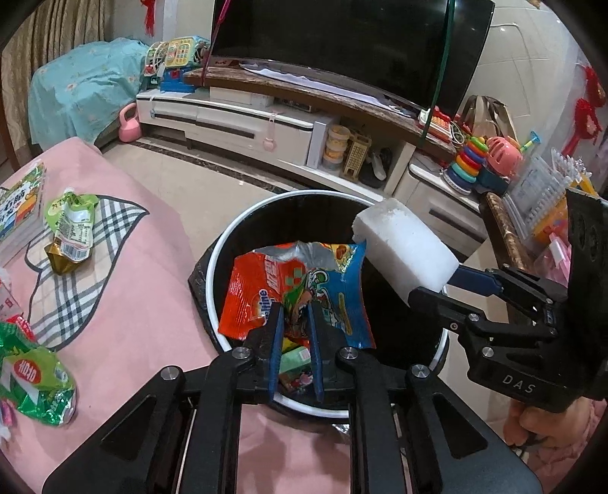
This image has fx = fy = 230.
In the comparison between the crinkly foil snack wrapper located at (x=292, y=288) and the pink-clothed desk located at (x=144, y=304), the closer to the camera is the crinkly foil snack wrapper.
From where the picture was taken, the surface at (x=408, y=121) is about 73.5 cm away.
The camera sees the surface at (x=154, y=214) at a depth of 23.0 cm.
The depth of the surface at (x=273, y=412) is 12.6 cm.
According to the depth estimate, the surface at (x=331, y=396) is 6.3 cm from the camera.
